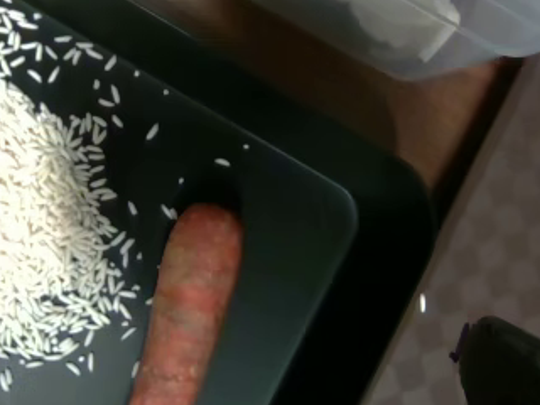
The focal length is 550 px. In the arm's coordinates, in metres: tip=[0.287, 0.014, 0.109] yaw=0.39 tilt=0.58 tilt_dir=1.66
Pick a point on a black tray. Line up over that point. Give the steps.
Black tray: pixel (329, 198)
Where the gripper would land: (140, 271)
Gap right in the picture ~ 0.075 m
Gap up in the picture ~ 0.028 m
Picture right, in the arm's axes = (cos(yaw), sin(yaw)) = (cos(0.39), sin(0.39)) = (0.925, 0.380)
Picture up, in the arm's axes = (-sin(yaw), cos(yaw)) = (-0.380, 0.925)
Move = gap right * picture right + gap up * picture up = 0.075 * (0.925, 0.380) + 0.028 * (-0.380, 0.925) = (0.059, 0.054) m
New position = tip + move = (0.287, 0.014) + (0.059, 0.054) = (0.346, 0.068) m
Length of the move = sqrt(0.059**2 + 0.054**2) = 0.080 m
Already lined up (within 0.02 m)? 0.080 >= 0.02, so no
